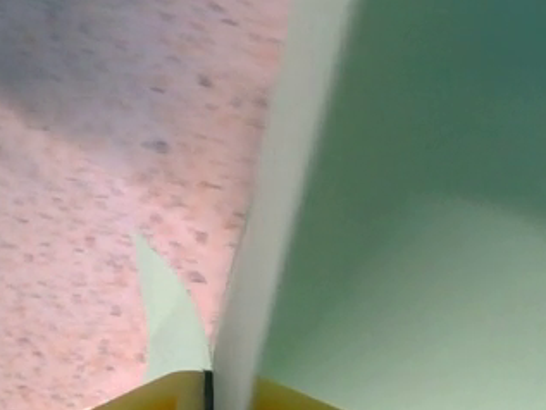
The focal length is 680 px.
Q1. Would you say the spot at (286, 235) lies more than 8cm from where the camera is?
A1. yep

Q2. does the spot at (226, 6) exceed 8.2cm in distance from the camera
A2. yep

Q3. Which of the two, the spot at (216, 314) or the spot at (359, 69), is further from the camera?
A3. Comparing how far the spot at (216, 314) and the spot at (359, 69) are from the camera, the farther is the spot at (216, 314).

Q4. What's the z-distance of the paper seen at (515, 83) from the camera, in cm?
A4. Measured from the camera, the paper seen at (515, 83) is 11.7cm away.

Q5. Let me check the distance from the paper seen at (515, 83) to the spot at (226, 6). Use cm.
A5. The estimated distance from the spot at (226, 6) to the paper seen at (515, 83) is 7.8cm.

Q6. Can you tell how far the spot at (514, 135) is from the camera, in cm?
A6. The spot at (514, 135) appears at a camera distance of 11.9cm.

Q7. What depth would a depth sensor at the camera report for the spot at (455, 176), in cm?
A7. In camera coordinates, the spot at (455, 176) has a depth of 12.6cm.

